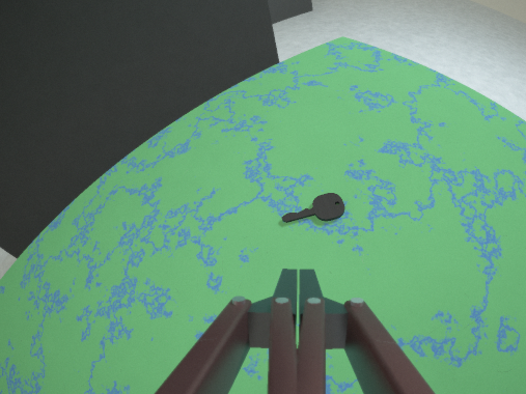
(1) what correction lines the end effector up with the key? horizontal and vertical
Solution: right: 1.9 centimeters, up: 2.1 centimeters
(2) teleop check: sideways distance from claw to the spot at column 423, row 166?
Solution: right: 12.7 centimeters
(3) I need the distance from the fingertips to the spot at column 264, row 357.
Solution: 8.9 centimeters
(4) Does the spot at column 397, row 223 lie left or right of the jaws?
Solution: right
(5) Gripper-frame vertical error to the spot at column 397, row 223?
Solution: up: 1.2 centimeters
